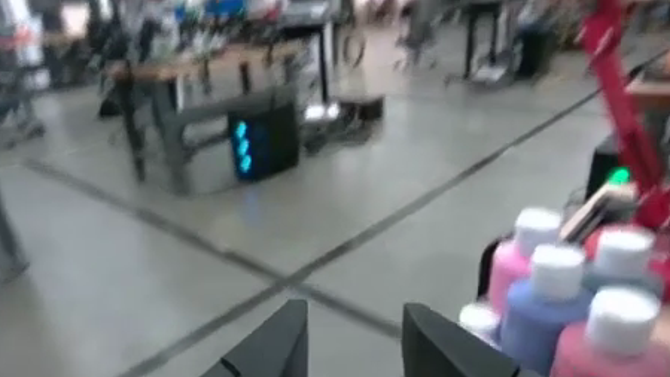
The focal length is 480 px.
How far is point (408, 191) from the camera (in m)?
3.21
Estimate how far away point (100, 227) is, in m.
3.06
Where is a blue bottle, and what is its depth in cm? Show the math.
Pixel: (547, 298)
Endpoints: (515, 283), (573, 322)
Span in the image = sqrt((573 - 515)**2 + (322 - 283)**2) = 70 px
True span ~ 4.0 cm
Depth = focal length * true span / span in the image = 480 * 4.0 / 70 = 27.4 cm
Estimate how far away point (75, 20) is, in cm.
544.7
